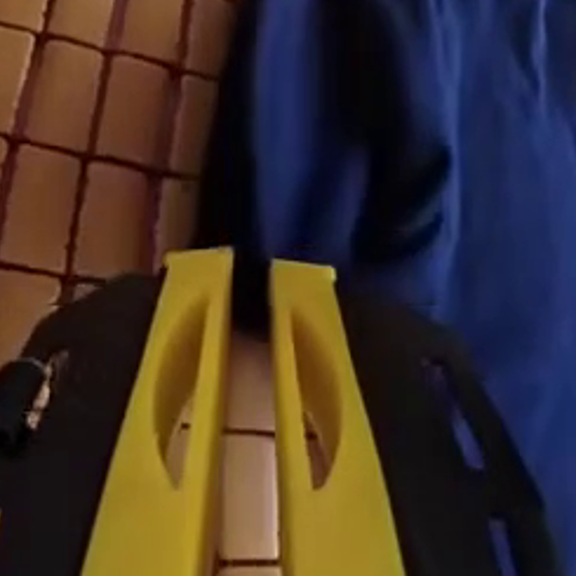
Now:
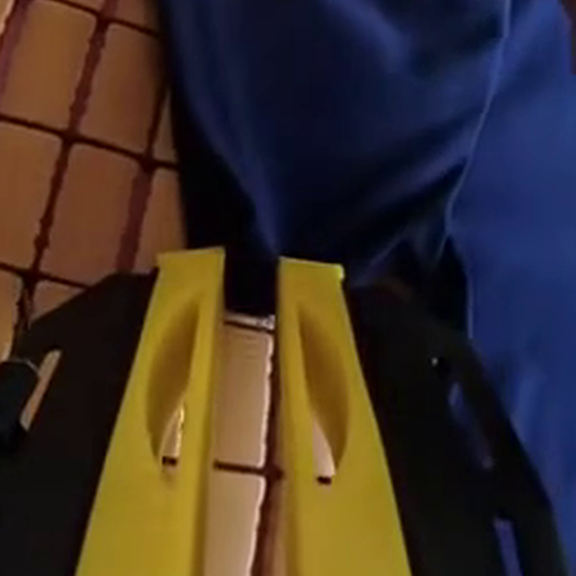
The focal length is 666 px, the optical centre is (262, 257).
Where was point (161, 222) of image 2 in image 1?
hidden
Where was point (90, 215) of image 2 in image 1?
[17, 338]
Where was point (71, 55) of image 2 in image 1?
out of view
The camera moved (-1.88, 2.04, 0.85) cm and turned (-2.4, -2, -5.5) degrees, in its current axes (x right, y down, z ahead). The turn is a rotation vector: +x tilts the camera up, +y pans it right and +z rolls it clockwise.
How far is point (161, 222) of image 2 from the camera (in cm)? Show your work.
Same point in image 1: hidden, so can't triangulate
Depth: about 18.6 cm
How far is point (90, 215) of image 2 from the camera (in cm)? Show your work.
Same point in image 1: (17, 338)
Lens distortion: too large to triangulate
Depth: about 17.9 cm
